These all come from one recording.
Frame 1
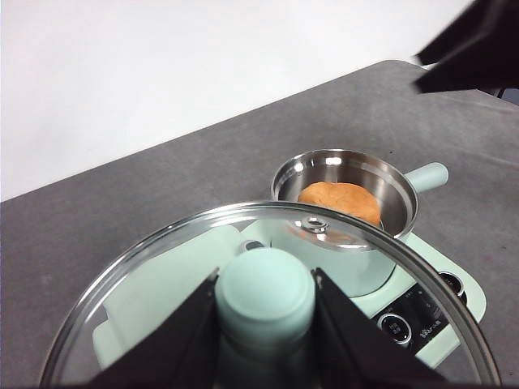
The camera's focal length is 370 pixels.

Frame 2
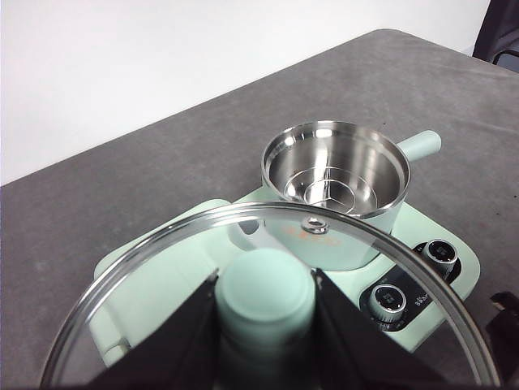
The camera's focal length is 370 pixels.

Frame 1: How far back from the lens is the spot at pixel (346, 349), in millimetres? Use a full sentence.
The photo places the spot at pixel (346, 349) at a depth of 75 mm.
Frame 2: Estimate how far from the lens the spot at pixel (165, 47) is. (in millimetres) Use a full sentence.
The spot at pixel (165, 47) appears at a camera distance of 643 mm.
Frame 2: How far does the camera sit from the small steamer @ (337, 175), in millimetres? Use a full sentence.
Measured from the camera, the small steamer @ (337, 175) is 460 mm away.
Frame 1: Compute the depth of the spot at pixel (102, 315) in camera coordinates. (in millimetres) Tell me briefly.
The depth of the spot at pixel (102, 315) is 155 mm.
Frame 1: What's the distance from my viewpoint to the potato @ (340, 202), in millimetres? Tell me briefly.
The depth of the potato @ (340, 202) is 397 mm.
